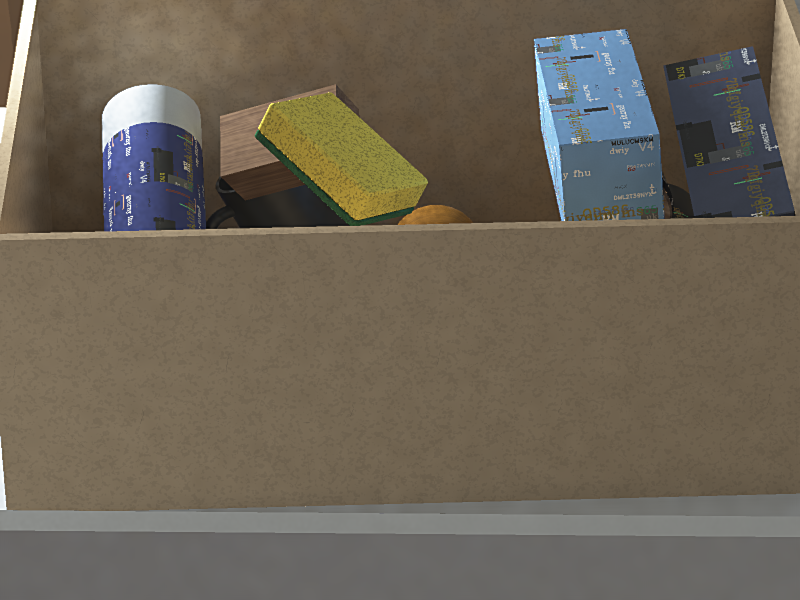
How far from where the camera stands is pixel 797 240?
2012 millimetres

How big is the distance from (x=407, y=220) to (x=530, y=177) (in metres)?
0.14

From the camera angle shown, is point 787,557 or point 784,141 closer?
point 787,557

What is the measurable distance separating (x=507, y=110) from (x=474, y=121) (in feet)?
0.09

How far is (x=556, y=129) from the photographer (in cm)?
208.4

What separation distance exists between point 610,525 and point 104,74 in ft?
2.80

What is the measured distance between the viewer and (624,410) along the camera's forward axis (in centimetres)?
207.5

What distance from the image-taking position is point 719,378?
206.4 cm

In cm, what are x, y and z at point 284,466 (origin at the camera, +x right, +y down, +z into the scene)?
(-8.1, 11.7, 208.7)

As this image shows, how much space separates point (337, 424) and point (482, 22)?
1.407 feet

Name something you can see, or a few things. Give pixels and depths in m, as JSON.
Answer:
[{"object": "sponge", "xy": [341, 159], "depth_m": 2.119}]

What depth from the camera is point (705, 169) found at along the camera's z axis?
82.65 inches

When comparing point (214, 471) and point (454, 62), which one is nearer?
point (214, 471)

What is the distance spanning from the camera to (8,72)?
363.7 cm

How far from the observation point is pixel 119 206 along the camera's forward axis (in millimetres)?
2202

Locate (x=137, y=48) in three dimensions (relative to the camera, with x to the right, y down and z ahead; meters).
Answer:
(-0.207, -0.199, 2.351)

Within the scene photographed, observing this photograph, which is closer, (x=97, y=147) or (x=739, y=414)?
(x=739, y=414)

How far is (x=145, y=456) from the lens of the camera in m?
2.08
